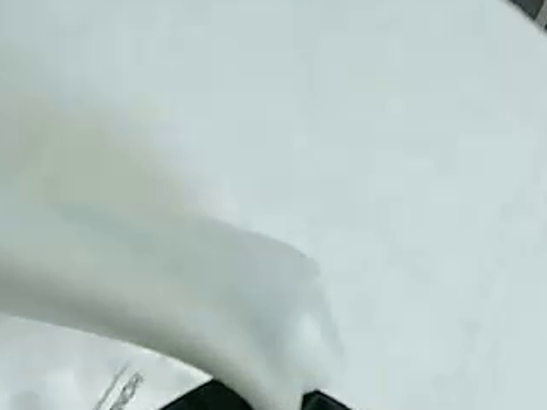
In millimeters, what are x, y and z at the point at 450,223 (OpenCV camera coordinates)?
(62, 7, 271)

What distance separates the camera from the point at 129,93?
24.5cm

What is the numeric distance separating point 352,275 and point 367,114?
58mm

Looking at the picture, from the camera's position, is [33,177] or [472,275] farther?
[472,275]

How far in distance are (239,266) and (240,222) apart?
0.049 feet

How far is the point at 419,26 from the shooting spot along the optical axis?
28.9 cm

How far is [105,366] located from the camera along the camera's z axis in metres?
0.214

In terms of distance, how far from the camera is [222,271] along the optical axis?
23.7cm

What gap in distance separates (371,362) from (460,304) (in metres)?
0.041

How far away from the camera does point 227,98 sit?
25.6cm

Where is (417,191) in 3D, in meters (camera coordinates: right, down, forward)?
(0.050, -0.005, 0.270)

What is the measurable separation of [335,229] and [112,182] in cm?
7.3

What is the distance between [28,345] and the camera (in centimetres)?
21.4

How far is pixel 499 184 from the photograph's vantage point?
0.925 ft

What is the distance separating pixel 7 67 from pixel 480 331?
0.567 ft

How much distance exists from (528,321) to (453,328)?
0.032m

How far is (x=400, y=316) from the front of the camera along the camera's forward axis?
0.254m

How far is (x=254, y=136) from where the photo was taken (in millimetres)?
255

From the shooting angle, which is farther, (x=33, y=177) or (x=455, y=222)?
(x=455, y=222)

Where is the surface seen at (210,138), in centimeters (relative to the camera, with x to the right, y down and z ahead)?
(-2.0, -2.1, 25.0)
